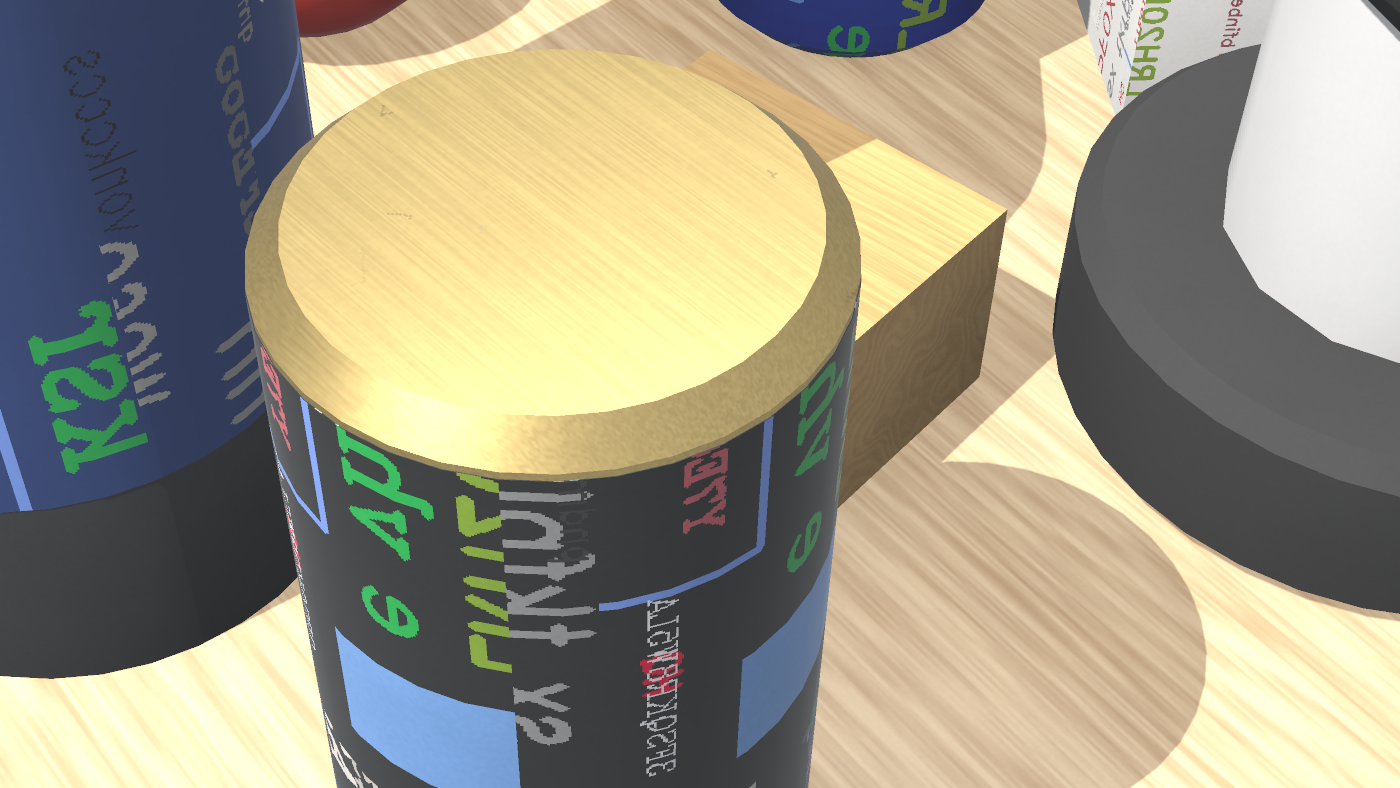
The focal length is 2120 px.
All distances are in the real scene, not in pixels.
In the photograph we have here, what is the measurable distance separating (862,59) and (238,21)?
0.640 feet

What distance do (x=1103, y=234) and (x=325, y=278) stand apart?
6.88 inches

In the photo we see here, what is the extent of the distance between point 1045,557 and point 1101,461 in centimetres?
2.5

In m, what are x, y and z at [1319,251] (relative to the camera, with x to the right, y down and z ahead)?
(0.097, -0.022, 0.332)

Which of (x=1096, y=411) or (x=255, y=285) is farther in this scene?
(x=1096, y=411)

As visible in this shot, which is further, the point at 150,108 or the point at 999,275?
the point at 999,275

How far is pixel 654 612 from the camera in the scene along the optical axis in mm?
224

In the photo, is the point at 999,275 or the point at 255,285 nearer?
the point at 255,285

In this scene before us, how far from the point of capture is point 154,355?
0.955 ft

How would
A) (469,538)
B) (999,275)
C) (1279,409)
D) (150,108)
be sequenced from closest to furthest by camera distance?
(469,538), (150,108), (1279,409), (999,275)

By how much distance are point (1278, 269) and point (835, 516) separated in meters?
0.12

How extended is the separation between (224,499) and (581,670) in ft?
0.36

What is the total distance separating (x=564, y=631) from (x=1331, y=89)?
0.16 meters

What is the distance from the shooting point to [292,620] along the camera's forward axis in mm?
339

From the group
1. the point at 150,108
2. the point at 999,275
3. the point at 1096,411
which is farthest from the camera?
the point at 999,275

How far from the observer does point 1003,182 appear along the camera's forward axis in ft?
1.37

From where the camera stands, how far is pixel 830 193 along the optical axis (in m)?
0.23

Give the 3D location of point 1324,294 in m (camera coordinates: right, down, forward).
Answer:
(0.099, -0.016, 0.335)

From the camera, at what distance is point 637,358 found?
0.21 meters

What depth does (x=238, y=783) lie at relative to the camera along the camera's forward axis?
318mm

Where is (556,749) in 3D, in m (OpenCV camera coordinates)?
(-0.016, 0.040, 0.239)

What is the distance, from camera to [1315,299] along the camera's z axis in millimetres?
337

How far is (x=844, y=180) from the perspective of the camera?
13.98 inches
